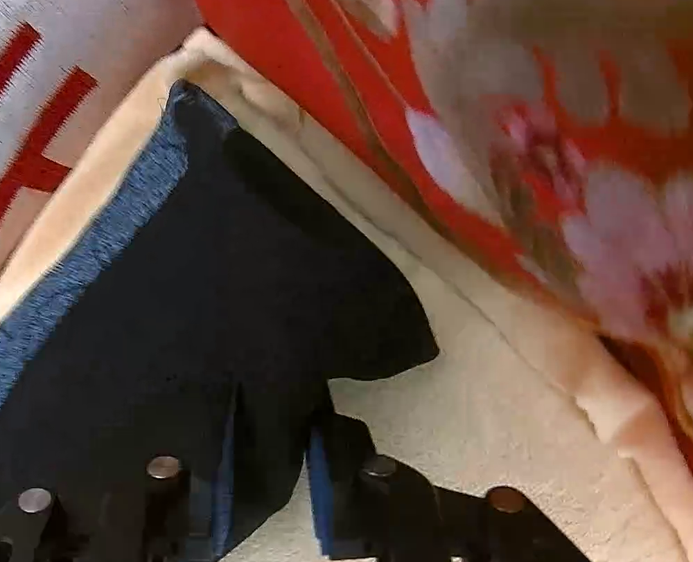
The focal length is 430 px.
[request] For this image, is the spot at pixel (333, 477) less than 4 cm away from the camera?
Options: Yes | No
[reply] No
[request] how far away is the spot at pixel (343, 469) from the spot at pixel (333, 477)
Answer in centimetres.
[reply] 0.3 cm.
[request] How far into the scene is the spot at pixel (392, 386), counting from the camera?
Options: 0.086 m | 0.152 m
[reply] 0.152 m
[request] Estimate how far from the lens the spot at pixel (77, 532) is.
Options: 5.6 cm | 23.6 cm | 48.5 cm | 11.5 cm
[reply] 5.6 cm
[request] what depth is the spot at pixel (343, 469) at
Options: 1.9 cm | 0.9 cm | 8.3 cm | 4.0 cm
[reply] 8.3 cm
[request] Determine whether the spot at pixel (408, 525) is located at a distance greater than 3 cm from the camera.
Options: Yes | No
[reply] Yes
